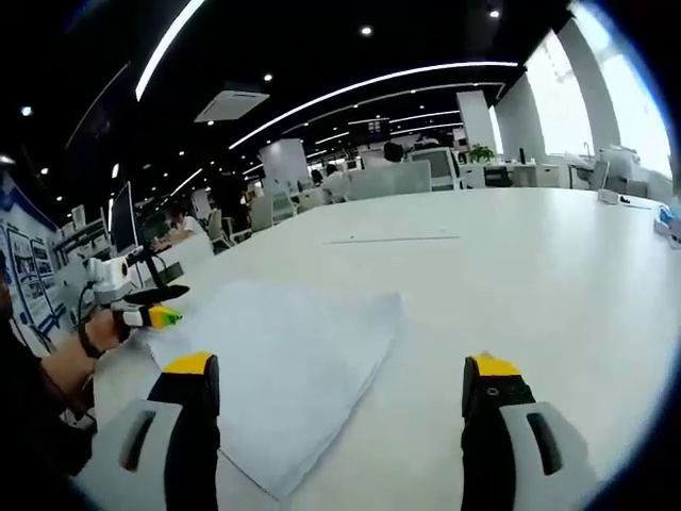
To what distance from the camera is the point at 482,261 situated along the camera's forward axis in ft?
0.91

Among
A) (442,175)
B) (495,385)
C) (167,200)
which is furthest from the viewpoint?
(167,200)

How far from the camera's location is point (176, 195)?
4.95 m

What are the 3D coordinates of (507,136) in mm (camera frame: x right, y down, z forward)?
(4494, -3295, 4143)

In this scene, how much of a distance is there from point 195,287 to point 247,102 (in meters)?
3.47

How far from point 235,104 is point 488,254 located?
3725mm

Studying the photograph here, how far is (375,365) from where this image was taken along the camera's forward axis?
0.549ft

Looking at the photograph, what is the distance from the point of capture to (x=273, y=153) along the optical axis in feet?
17.87

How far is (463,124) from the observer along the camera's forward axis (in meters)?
4.06

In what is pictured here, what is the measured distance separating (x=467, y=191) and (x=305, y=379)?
0.94 metres

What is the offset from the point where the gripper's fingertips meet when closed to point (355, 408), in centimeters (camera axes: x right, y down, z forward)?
(-0.1, 5.0, 0.5)

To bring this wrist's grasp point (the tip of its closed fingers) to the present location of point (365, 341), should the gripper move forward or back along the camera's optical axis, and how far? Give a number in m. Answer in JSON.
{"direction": "forward", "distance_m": 0.071}

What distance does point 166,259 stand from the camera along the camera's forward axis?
1.61 m

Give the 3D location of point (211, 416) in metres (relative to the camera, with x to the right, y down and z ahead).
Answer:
(-0.056, 0.069, 0.067)

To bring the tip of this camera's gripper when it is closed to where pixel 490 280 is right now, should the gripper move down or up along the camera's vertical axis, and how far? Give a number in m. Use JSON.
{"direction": "up", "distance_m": 0.028}

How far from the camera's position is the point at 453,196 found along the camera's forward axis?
751 mm

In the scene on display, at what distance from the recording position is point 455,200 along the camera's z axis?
2.210 ft

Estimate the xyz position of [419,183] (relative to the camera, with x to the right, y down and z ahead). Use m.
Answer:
(0.384, -0.365, 1.003)

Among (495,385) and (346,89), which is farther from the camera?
(346,89)

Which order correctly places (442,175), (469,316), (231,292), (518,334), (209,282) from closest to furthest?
(518,334) → (469,316) → (231,292) → (209,282) → (442,175)

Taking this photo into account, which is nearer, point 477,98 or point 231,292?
point 231,292

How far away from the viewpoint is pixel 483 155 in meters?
2.62

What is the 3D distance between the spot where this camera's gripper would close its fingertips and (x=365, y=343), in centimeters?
7.3

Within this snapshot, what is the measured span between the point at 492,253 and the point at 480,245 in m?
0.04

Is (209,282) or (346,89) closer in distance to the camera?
(209,282)

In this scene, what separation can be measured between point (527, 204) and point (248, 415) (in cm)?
75.4

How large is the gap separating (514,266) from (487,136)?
5.73 meters
